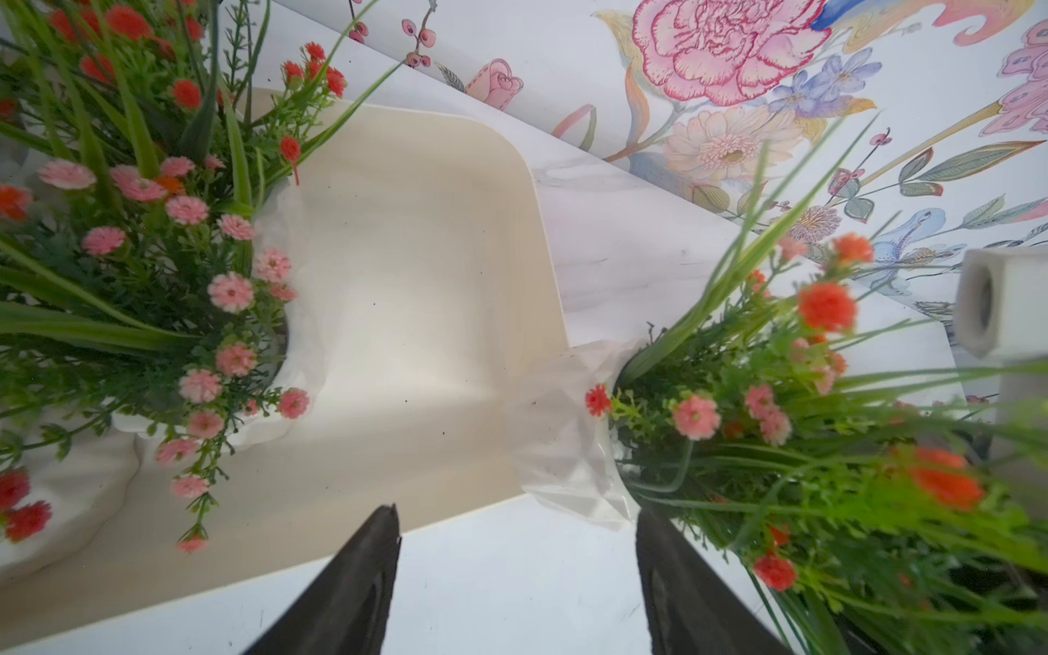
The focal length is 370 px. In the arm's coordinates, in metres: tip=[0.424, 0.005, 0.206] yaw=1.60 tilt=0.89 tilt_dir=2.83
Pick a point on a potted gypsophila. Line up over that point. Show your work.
Potted gypsophila: pixel (150, 331)
Where the gripper would land: (418, 486)
Offset right in the picture ≈ -0.111 m
Offset up in the picture ≈ 0.053 m
Picture right, in the arm's axes = (cos(yaw), sin(yaw)) = (cos(1.60), sin(1.60)) = (-0.029, 1.000)
Picture up, in the arm's axes = (-sin(yaw), cos(yaw)) = (-1.000, -0.029)
Move = offset right × picture right + offset up × picture up = -0.111 × (-0.029, 1.000) + 0.053 × (-1.000, -0.029) = (-0.050, -0.113) m
Goal = tip + move = (0.424, 0.005) + (-0.050, -0.113) = (0.374, -0.108) m
Distance to move = √((-0.050)² + (-0.113)²) = 0.124 m
Lined up before moving (within 0.02 m)? 0.124 ≥ 0.02, so no
